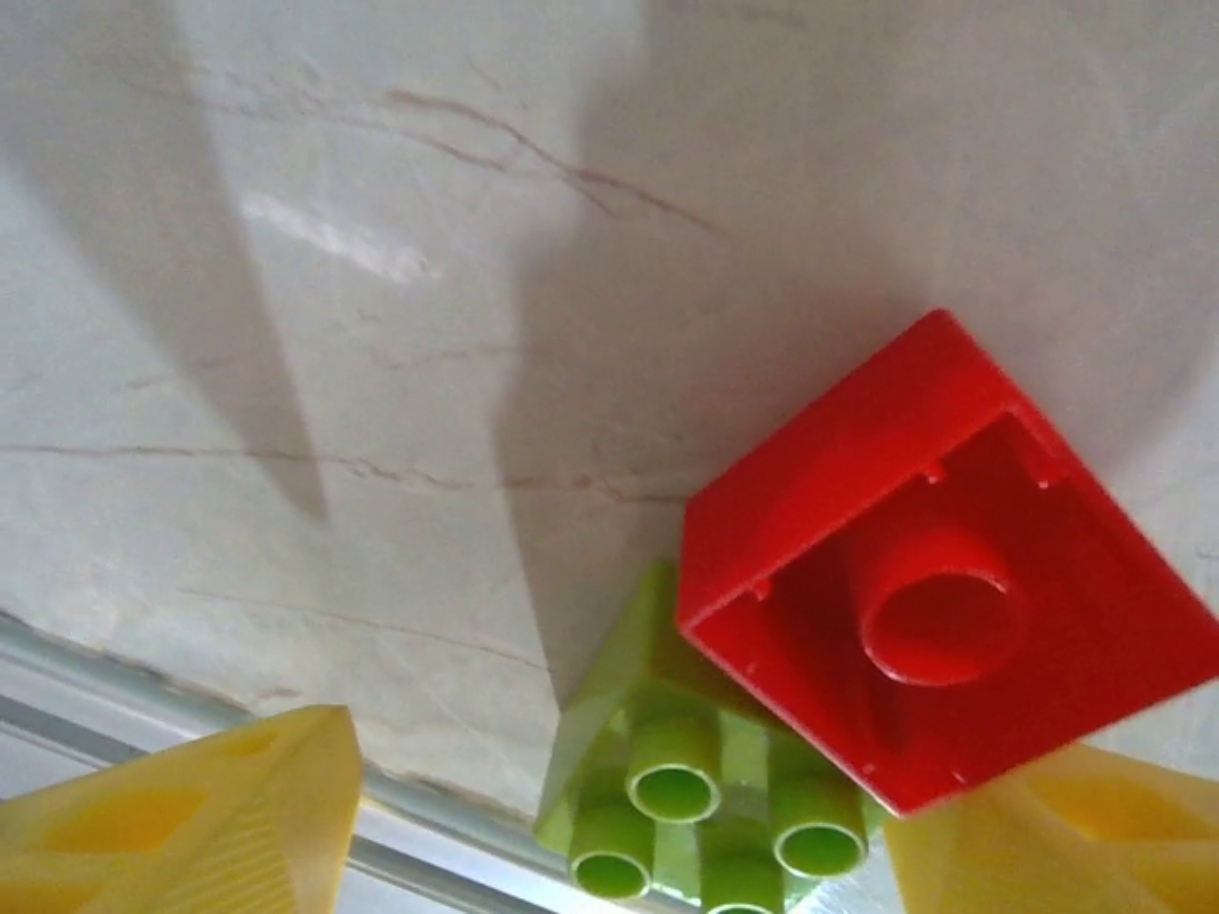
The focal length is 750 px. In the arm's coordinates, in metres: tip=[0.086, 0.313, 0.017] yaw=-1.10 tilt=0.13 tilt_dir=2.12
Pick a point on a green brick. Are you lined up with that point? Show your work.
Green brick: pixel (682, 791)
Going straight down, the gripper lands at: (612, 741)
Error right in the picture ≈ 0.009 m
Error up in the picture ≈ 0.006 m (measured parallel to the ground, though from here the point appears below the landing spot)
Picture right, in the arm's axes = (cos(yaw), sin(yaw)) = (cos(-1.10), sin(-1.10)) = (0.454, -0.891)
Picture up, in the arm's axes = (-sin(yaw), cos(yaw)) = (0.891, 0.454)
Move = error right × picture right + error up × picture up = 0.009 × (0.454, -0.891) + 0.006 × (0.891, 0.454) = (0.009, -0.005) m
Target = tip + move = (0.086, 0.313) + (0.009, -0.005) = (0.095, 0.308) m
Distance to move = √(0.009² + (-0.005)²) = 0.010 m
Lined up (within 0.02 m)? 0.010 < 0.02, so yes
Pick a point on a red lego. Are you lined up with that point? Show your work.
Red lego: pixel (911, 572)
Going straight down, the gripper lands at: (612, 741)
Error right in the picture ≈ 0.025 m
Error up in the picture ≈ 0.039 m
Picture right, in the arm's axes = (cos(yaw), sin(yaw)) = (cos(-1.10), sin(-1.10)) = (0.454, -0.891)
Picture up, in the arm's axes = (-sin(yaw), cos(yaw)) = (0.891, 0.454)
Move = error right × picture right + error up × picture up = 0.025 × (0.454, -0.891) + 0.039 × (0.891, 0.454) = (0.046, -0.005) m
Target = tip + move = (0.086, 0.313) + (0.046, -0.005) = (0.132, 0.308) m
Distance to move = √(0.046² + (-0.005)²) = 0.046 m
Lined up (within 0.02 m)? 0.046 ≥ 0.02, so no
